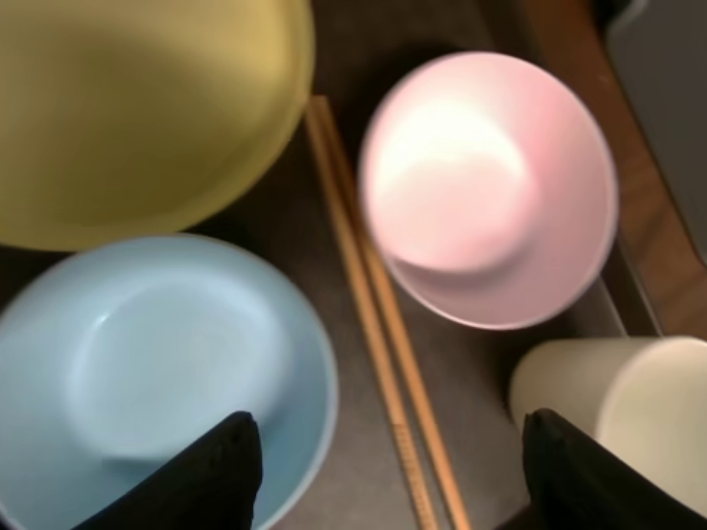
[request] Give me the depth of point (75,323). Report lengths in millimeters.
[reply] The distance from the camera to point (75,323) is 198 millimeters.
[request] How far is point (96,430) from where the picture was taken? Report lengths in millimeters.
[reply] Point (96,430) lies at roughly 207 millimeters from the camera.
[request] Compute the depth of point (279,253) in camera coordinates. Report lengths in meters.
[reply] The camera sees point (279,253) at a depth of 0.229 meters.
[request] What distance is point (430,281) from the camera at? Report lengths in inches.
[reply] Point (430,281) has a depth from the camera of 9.3 inches.
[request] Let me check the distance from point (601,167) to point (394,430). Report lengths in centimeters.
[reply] The actual distance between point (601,167) and point (394,430) is close to 16.0 centimeters.
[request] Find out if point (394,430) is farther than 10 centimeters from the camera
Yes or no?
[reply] yes
